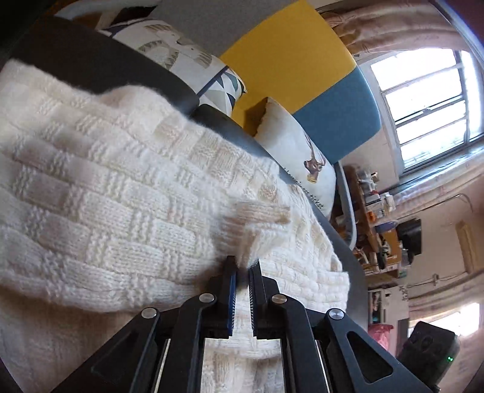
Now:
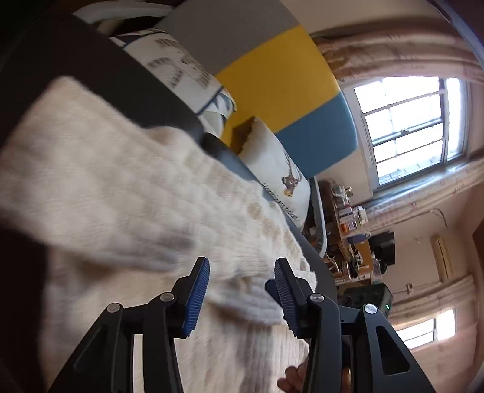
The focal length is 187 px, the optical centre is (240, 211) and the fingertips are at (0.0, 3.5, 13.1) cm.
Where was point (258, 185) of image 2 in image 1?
[273, 164]
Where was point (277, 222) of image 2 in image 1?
[301, 211]
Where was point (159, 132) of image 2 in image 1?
[114, 93]
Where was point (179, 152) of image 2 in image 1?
[141, 114]
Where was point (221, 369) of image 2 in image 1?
out of view
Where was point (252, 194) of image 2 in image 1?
[264, 174]
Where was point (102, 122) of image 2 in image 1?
[32, 93]
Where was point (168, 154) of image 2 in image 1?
[121, 118]
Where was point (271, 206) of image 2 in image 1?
[293, 192]
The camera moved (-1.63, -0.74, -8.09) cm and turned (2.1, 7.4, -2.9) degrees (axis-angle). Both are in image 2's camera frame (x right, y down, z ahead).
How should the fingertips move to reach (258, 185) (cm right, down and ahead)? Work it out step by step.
In image 1: (273, 164)
Lens distortion: too large to triangulate
Estimated depth ≈ 32.3 cm
Right of the camera = (x - centre x) · depth / focal length = (258 - 240) · 32.3 / 187 = 3.1 cm
Down from the camera = (y - centre y) · depth / focal length = (185 - 211) · 32.3 / 187 = -4.5 cm
Offset = (right, down, depth) - fingertips = (3.1, -4.5, 32.3) - (0.0, 3.5, 13.1) = (3.1, -8.0, 19.2) cm
Between the fingers? no
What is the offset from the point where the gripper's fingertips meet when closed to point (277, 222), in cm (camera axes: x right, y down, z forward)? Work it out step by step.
In image 1: (301, 211)
Lens distortion: small
With the camera's turn undone = (301, 211) rotated by (-2.1, -7.4, 2.9) degrees = (275, 220)
Shift in x = 275 - 277 = -2 px, too small to triangulate
Estimated depth ≈ 33.8 cm
Right of the camera = (x - centre x) · depth / focal length = (277 - 240) · 33.8 / 187 = 6.7 cm
Down from the camera = (y - centre y) · depth / focal length = (222 - 211) · 33.8 / 187 = 2.0 cm
Offset = (right, down, depth) - fingertips = (6.7, 2.0, 33.8) - (0.0, 3.5, 13.1) = (6.7, -1.5, 20.7) cm
Between the fingers? no
